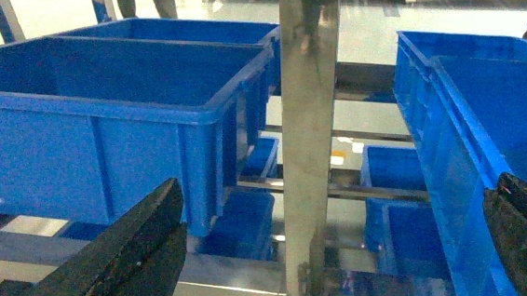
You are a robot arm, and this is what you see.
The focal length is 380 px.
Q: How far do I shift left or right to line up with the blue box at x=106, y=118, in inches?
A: 8.7 inches to the left
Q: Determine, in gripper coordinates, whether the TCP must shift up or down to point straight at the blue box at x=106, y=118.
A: down
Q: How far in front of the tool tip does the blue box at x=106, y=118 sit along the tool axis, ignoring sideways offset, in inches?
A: 10.3 inches
